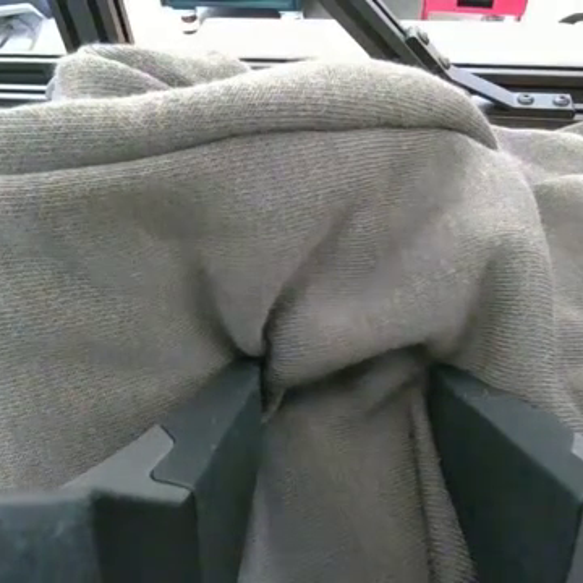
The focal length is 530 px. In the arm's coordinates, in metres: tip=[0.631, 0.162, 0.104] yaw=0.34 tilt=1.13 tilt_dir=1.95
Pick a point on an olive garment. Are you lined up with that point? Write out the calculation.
Olive garment: at (337, 381)
Spot straight below the gripper: (350, 384)
Offset right in the image ≈ -0.003 m
Offset up in the image ≈ -0.002 m
Image right, in the arm's axes = (cos(yaw), sin(yaw)) = (cos(0.34), sin(0.34)) = (0.943, 0.333)
Image up, in the arm's axes = (-sin(yaw), cos(yaw)) = (-0.333, 0.943)
Move = offset right × image right + offset up × image up = -0.003 × (0.943, 0.333) + (-0.002) × (-0.333, 0.943) = (-0.002, -0.003) m
Goal = tip + move = (0.631, 0.162) + (-0.002, -0.003) = (0.629, 0.159) m
Distance to move = √((-0.002)² + (-0.003)²) = 0.004 m
Lined up (within 0.02 m)? 0.004 < 0.02, so yes
